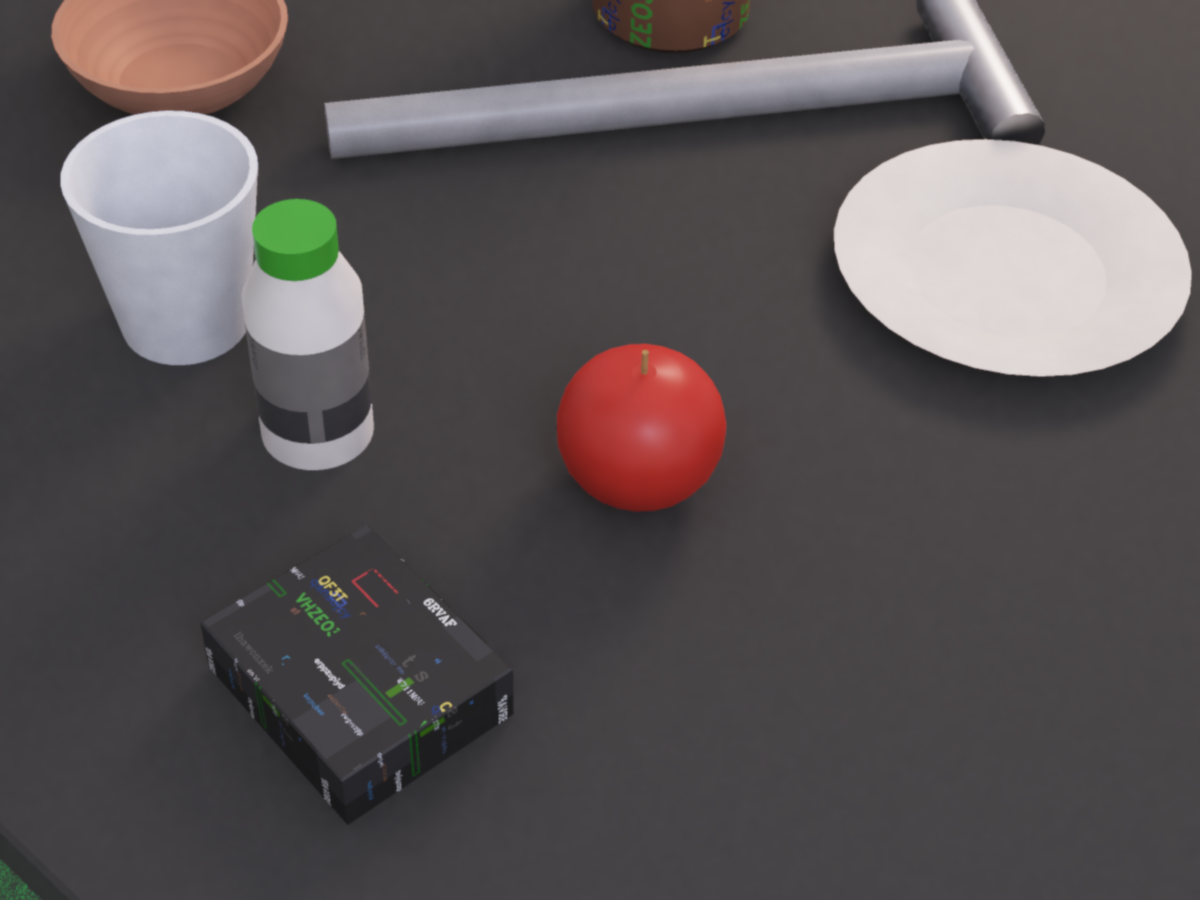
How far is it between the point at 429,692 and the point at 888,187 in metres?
0.343

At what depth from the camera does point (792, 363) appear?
81.9 centimetres

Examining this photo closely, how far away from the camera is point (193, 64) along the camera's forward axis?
94.1 cm

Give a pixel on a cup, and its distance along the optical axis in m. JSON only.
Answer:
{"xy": [178, 267], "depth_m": 0.761}

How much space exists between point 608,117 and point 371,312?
0.507 ft

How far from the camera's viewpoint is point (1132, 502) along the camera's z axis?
771mm

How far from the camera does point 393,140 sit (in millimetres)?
890

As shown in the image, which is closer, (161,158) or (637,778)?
(637,778)

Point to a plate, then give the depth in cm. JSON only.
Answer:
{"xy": [1012, 257], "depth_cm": 86.1}

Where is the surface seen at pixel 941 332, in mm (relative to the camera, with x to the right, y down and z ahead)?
(141, -48, 817)

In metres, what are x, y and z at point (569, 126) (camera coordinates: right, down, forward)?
(-0.014, -0.148, 0.904)

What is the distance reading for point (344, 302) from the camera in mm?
723

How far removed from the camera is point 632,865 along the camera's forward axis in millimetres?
655

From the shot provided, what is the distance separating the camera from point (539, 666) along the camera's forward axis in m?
0.710

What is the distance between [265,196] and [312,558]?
0.238 metres

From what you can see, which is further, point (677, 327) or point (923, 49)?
point (923, 49)

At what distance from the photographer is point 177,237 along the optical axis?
2.451ft

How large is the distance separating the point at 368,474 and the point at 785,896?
23.7 cm

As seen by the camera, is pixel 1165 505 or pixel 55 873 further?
pixel 1165 505
